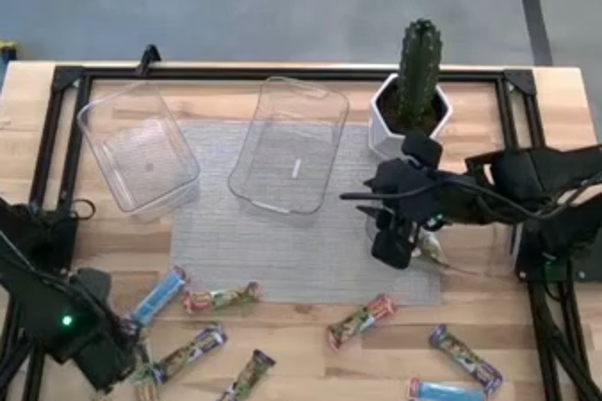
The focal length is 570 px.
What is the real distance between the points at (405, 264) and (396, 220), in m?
0.061
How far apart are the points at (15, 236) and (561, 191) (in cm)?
77.8
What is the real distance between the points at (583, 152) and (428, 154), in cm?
20.1
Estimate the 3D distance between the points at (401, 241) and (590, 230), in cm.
34.1
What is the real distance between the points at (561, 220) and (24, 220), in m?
0.843
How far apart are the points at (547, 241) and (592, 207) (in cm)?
9.4
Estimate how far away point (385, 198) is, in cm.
72.0
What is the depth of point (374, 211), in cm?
80.6
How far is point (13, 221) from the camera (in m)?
0.866
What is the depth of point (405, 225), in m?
0.774
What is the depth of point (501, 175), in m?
0.664
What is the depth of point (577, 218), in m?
0.877
